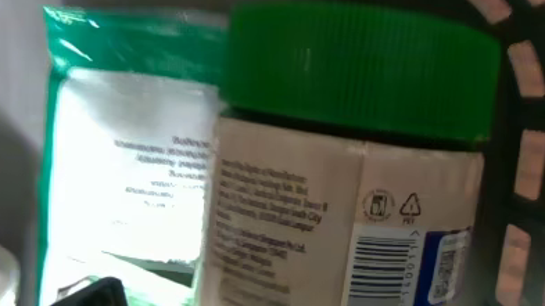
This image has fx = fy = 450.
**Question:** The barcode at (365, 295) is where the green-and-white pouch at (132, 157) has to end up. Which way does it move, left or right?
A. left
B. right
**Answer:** B

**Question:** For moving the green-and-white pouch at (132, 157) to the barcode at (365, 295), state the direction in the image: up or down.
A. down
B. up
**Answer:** A

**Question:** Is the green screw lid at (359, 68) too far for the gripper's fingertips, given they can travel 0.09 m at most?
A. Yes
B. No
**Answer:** B

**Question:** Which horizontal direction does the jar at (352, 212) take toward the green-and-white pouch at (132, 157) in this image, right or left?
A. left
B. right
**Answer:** A

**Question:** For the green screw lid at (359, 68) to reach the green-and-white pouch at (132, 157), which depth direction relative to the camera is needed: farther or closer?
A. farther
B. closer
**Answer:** A

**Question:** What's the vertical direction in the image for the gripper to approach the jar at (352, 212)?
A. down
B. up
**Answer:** B

